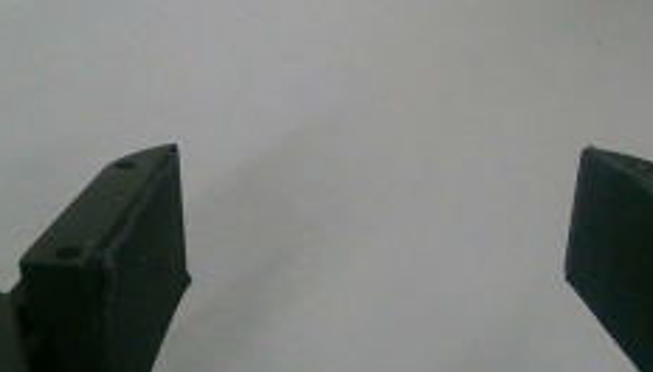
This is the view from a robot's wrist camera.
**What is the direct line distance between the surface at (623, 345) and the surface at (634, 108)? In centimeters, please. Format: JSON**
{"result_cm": 18.0}

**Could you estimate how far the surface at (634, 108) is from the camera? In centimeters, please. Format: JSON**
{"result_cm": 24.5}

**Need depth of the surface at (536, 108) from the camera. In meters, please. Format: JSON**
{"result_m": 0.225}

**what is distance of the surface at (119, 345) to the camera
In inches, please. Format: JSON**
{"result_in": 2.9}

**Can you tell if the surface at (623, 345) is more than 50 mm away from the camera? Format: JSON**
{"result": true}

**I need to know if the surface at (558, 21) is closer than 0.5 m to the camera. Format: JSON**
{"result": true}

